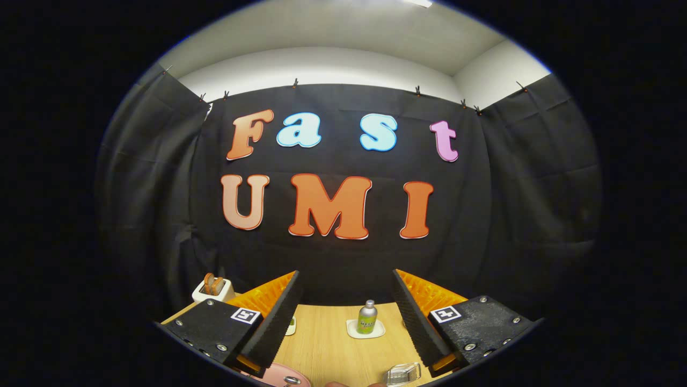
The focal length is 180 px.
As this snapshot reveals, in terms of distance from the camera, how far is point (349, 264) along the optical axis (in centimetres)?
76.3

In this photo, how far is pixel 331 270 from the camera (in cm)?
75.8

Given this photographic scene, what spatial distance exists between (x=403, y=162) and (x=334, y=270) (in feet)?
2.201

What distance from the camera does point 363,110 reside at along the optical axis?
80.3cm

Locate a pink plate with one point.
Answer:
(282, 375)

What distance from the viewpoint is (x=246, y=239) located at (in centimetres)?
76.3

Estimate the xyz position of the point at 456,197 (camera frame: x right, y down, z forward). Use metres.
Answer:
(0.574, -0.019, 0.804)

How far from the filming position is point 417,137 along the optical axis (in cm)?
80.9

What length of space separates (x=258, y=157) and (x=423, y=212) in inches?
33.83

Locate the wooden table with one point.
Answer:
[327, 344]

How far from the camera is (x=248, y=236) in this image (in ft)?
2.502

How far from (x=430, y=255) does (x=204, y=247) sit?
126.4 cm

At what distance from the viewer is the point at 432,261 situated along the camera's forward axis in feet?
2.568

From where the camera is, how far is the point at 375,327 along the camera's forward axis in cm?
49.3

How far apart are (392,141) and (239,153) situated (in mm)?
786

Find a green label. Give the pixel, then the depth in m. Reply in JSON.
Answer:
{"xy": [367, 322], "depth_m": 0.433}

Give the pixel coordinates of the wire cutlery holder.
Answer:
(403, 373)

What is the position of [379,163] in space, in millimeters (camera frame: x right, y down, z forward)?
(146, -199, 789)
